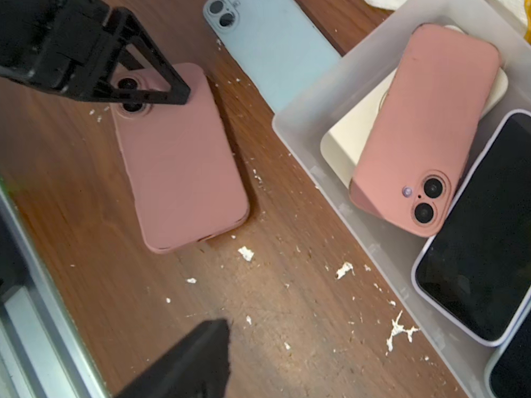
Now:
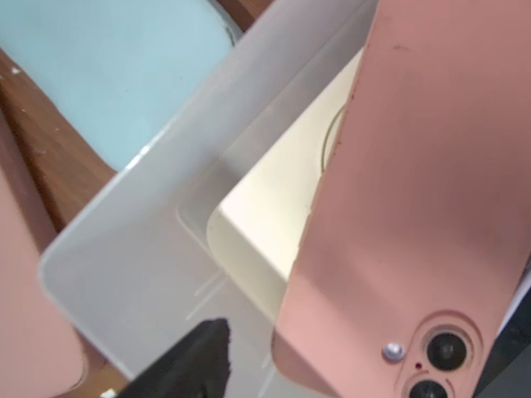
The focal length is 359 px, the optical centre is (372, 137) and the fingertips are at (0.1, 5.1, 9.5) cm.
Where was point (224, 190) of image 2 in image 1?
[329, 127]
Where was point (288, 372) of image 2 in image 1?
[359, 203]
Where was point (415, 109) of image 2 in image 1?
[417, 82]
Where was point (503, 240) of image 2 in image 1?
[459, 137]
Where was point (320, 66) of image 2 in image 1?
[377, 79]
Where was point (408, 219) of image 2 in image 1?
[412, 128]
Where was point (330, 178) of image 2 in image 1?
[383, 111]
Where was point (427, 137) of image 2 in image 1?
[422, 94]
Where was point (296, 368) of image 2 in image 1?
[362, 201]
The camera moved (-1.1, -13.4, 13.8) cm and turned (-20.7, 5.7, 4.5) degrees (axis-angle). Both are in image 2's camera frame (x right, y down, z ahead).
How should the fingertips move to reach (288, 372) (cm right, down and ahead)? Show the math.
In image 1: (359, 203)
Lens distortion: small
Corrected for the turn = (359, 203) rotated by (20.7, -5.7, -4.5) degrees = (323, 74)
Parallax in y = 74 - 372 = -298 px
Pixels from centre = 74 - 137 = -63 px
Depth = (focal length * move down - pixels from centre * move ahead) / parallax = (359 * (-13.4) - (-63) * 13.8) / (-298) = (-4810.6 - (-869.4)) / (-298) = -3941.2 / (-298) = 13.2 cm
Right of the camera ≈ -3.1 cm
Down from the camera ≈ 8.1 cm
From the fingertips = (right, down, depth) - fingertips = (-3.1, 8.1, 13.2) - (0.1, 5.1, 9.5) = (-3.2, 3.0, 3.7) cm
Would closing now pinch that exact spot? no
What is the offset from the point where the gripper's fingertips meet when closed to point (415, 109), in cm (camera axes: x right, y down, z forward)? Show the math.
In image 1: (417, 82)
Lens distortion: small
Corrected for the turn = (417, 82) rotated by (20.7, -5.7, -4.5) degrees = (374, -67)
Parallax in y = -67 - 109 = -176 px
Pixels from centre = -67 - 137 = -204 px
Depth = (focal length * move down - pixels from centre * move ahead) / parallax = (359 * (-13.4) - (-204) * 13.8) / (-176) = (-4810.6 - (-2815.2)) / (-176) = -1995.4 / (-176) = 11.3 cm
Right of the camera = (x - centre x) * depth / focal length = (415 - 372) * 11.3 / 359 = 1.4 cm
Down from the camera = (y - centre y) * depth / focal length = (109 - 137) * 11.3 / 359 = -0.9 cm
From the fingertips = (right, down, depth) - fingertips = (1.4, -0.9, 11.3) - (0.1, 5.1, 9.5) = (1.3, -6.0, 1.8) cm
Would closing now pinch that exact spot? no
